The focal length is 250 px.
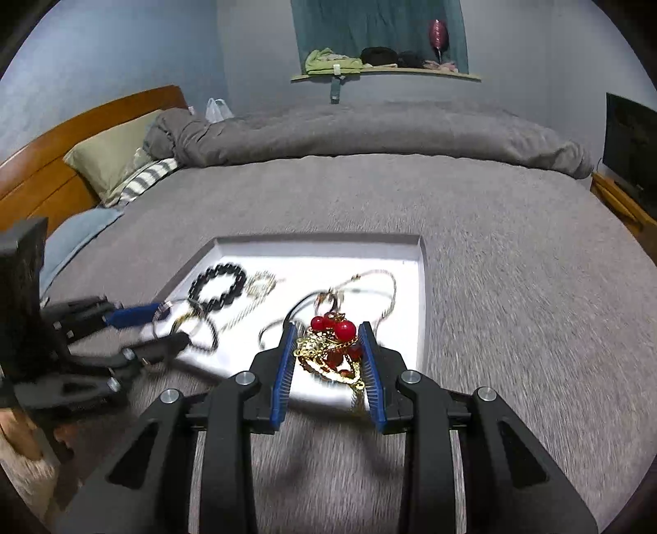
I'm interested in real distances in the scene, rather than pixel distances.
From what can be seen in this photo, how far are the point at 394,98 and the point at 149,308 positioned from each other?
2.220 metres

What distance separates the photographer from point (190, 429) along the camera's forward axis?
0.061 m

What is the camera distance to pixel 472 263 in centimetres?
26.7

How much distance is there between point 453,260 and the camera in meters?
0.277

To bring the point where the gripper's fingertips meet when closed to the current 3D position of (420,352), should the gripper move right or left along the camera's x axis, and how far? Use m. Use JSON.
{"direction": "right", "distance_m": 0.076}

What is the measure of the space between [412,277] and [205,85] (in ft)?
7.596

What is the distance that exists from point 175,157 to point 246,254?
0.953 metres

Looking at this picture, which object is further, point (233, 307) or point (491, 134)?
point (491, 134)

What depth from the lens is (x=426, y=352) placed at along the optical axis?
0.158 meters

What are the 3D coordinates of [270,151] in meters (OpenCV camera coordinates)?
(-0.176, -0.375, 0.733)

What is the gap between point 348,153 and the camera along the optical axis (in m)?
0.678

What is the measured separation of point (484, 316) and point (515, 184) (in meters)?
0.425

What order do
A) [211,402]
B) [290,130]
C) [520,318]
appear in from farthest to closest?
[290,130]
[520,318]
[211,402]

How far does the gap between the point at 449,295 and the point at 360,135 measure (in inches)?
22.61

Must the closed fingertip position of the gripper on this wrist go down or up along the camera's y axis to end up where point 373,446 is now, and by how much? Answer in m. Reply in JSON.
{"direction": "down", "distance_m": 0.084}

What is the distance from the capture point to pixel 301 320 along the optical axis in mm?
245

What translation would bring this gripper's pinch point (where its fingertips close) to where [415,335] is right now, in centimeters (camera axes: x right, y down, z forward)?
(7.7, 2.1, 7.7)

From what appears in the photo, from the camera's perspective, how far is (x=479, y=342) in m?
0.186

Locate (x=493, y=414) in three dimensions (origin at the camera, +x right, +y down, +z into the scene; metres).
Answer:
(0.051, 0.044, 0.055)

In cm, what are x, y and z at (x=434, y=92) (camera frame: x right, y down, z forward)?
(89.2, -145.1, 156.0)

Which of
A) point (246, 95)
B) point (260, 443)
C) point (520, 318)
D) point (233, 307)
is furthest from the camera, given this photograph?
point (246, 95)

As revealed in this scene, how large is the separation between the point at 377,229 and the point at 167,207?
591 millimetres

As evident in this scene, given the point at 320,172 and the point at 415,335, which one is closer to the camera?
the point at 415,335

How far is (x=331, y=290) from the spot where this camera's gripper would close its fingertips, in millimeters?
141

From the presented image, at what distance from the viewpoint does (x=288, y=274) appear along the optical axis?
0.997 feet

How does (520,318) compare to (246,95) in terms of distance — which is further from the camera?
(246,95)

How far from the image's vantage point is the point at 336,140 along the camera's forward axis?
66.5cm
